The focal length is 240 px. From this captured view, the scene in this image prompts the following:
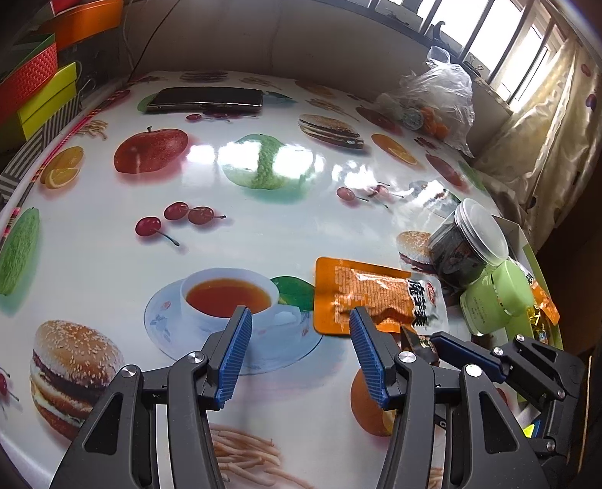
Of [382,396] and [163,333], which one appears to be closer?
[382,396]

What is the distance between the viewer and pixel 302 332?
0.137m

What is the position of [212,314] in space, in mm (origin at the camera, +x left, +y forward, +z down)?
(52, 127, 41)

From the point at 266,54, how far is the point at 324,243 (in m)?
0.451

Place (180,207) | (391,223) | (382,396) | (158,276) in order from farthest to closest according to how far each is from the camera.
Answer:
(391,223) → (180,207) → (158,276) → (382,396)

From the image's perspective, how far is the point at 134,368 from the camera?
0.061 m

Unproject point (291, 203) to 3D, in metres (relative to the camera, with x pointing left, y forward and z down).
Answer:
(0.008, 0.193, -0.034)

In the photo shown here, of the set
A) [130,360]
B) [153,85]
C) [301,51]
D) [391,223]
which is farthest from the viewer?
[301,51]

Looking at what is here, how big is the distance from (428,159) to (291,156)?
259 millimetres

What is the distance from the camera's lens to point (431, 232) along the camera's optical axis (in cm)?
22.8

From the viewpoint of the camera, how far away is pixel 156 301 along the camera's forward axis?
121 mm

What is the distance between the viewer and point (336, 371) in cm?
12.7

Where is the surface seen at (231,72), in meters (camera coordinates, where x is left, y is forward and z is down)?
(0.137, 0.362, -0.343)

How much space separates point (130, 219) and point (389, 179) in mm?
267

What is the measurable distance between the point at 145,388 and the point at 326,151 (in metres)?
0.265

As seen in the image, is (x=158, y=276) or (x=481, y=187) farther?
(x=481, y=187)

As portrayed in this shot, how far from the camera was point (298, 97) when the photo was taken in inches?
13.41

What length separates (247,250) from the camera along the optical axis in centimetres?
15.8

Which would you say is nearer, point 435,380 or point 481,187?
point 435,380

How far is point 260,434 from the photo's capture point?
96mm

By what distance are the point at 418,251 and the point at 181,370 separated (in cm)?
21.0

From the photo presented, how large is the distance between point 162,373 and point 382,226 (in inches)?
7.89

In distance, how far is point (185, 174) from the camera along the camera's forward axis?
18.1 centimetres
